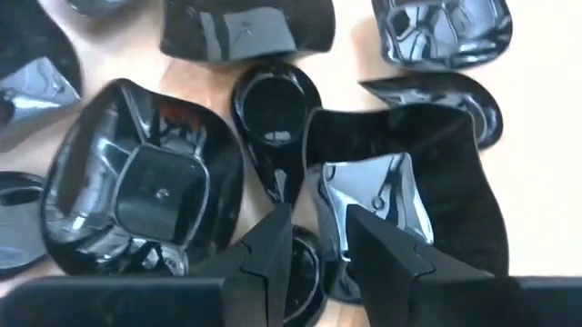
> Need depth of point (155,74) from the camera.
17.3cm.
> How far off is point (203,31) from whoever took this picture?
15.2cm.
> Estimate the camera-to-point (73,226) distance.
12.3cm.
